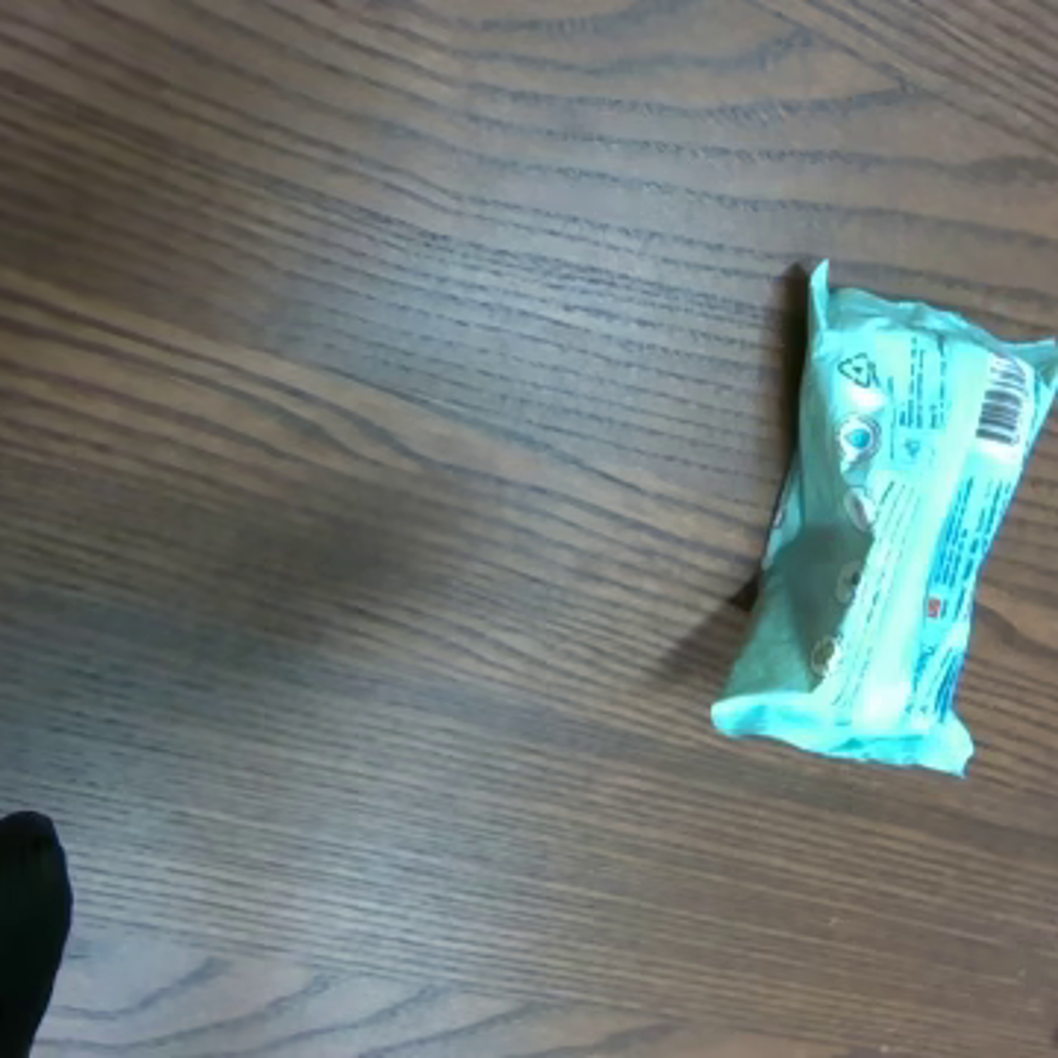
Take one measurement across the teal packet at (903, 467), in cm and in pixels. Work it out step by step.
Real size ~ 12.2 cm
Edge pixels: (837, 756), (940, 312)
Size in the image = sqrt((940 - 837)**2 + (756 - 312)**2) = 456 px
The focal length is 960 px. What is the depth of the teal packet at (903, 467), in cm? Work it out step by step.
Depth = focal length * real size / size in the image = 960 * 12.2 / 456 = 25.7 cm
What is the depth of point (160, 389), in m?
0.225
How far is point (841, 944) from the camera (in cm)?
31.0
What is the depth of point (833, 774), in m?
0.294
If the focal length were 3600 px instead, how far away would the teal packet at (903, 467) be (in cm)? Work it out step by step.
Depth = focal length * real size / size in the image = 3600 * 12.2 / 456 = 96.3 cm
